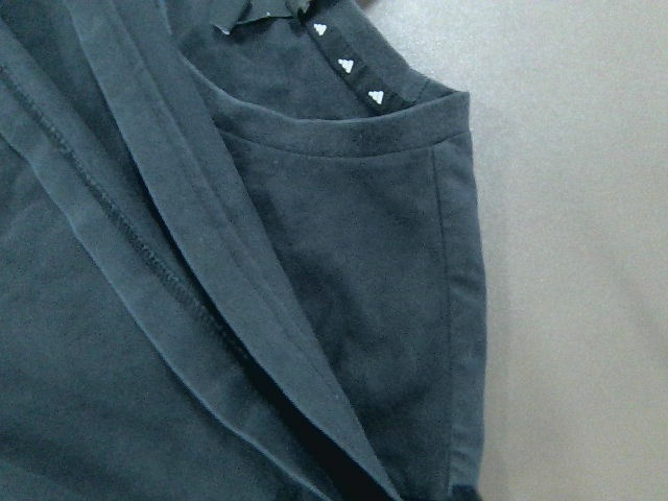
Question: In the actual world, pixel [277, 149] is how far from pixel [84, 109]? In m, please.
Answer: 0.094 meters.

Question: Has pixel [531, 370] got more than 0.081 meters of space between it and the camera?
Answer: Yep.

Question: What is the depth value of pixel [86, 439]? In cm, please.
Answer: 17.9 centimeters.

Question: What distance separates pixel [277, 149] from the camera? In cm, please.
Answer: 19.8 centimeters.

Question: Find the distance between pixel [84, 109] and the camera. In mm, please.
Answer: 217 millimeters.

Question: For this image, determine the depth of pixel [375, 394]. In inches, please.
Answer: 6.7 inches.

